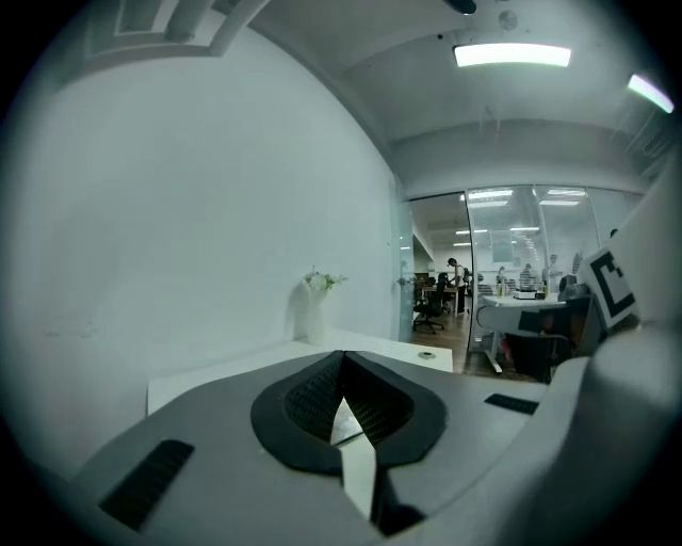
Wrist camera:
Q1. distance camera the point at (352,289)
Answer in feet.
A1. 3.5 feet

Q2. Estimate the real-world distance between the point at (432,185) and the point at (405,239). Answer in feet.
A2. 3.4 feet

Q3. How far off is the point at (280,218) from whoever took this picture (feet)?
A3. 2.0 feet

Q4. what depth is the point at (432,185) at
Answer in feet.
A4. 6.9 feet

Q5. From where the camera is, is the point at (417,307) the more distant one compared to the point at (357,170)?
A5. Yep

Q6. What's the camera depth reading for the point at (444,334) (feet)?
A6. 8.3 feet

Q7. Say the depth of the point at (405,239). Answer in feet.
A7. 6.8 feet

